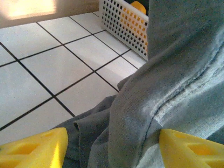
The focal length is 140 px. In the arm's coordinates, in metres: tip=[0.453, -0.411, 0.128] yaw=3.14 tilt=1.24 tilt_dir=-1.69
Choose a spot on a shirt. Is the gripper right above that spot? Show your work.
Shirt: at (168, 80)
Where the gripper would land: (113, 135)
Gap right in the picture: about 0.014 m
Gap up in the picture: about 0.012 m
Picture right, in the arm's axes = (cos(yaw), sin(yaw)) = (cos(3.14), sin(3.14)) = (-1.000, 0.002)
Picture up, in the arm's axes = (-sin(yaw), cos(yaw)) = (-0.002, -1.000)
Move = gap right * picture right + gap up * picture up = 0.014 * (-1.000, 0.002) + 0.012 * (-0.002, -1.000) = (-0.014, -0.012) m
New position = tip + move = (0.453, -0.411) + (-0.014, -0.012) = (0.439, -0.423) m
Distance to move = sqrt((-0.014)^2 + (-0.012)^2) = 0.018 m
Lined up (within 0.02 m)? 0.018 < 0.02, so yes
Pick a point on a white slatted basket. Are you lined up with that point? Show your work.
White slatted basket: at (122, 24)
Where the gripper would land: (113, 135)
Gap right in the picture: about 0.042 m
Gap up in the picture: about 0.312 m
Picture right, in the arm's axes = (cos(yaw), sin(yaw)) = (cos(3.14), sin(3.14)) = (-1.000, 0.002)
Picture up, in the arm's axes = (-sin(yaw), cos(yaw)) = (-0.002, -1.000)
Move = gap right * picture right + gap up * picture up = 0.042 * (-1.000, 0.002) + 0.312 * (-0.002, -1.000) = (-0.043, -0.312) m
New position = tip + move = (0.453, -0.411) + (-0.043, -0.312) = (0.410, -0.723) m
Distance to move = sqrt((-0.043)^2 + (-0.312)^2) = 0.315 m
Lined up (within 0.02 m)? 0.315 >= 0.02, so no
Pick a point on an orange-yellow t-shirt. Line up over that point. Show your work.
Orange-yellow t-shirt: at (138, 7)
Where the gripper would land: (113, 135)
Gap right in the picture: about 0.057 m
Gap up in the picture: about 0.294 m
Picture right, in the arm's axes = (cos(yaw), sin(yaw)) = (cos(3.14), sin(3.14)) = (-1.000, 0.002)
Picture up, in the arm's axes = (-sin(yaw), cos(yaw)) = (-0.002, -1.000)
Move = gap right * picture right + gap up * picture up = 0.057 * (-1.000, 0.002) + 0.294 * (-0.002, -1.000) = (-0.058, -0.294) m
New position = tip + move = (0.453, -0.411) + (-0.058, -0.294) = (0.395, -0.705) m
Distance to move = sqrt((-0.058)^2 + (-0.294)^2) = 0.300 m
Lined up before the move (within 0.02 m)? 0.300 >= 0.02, so no
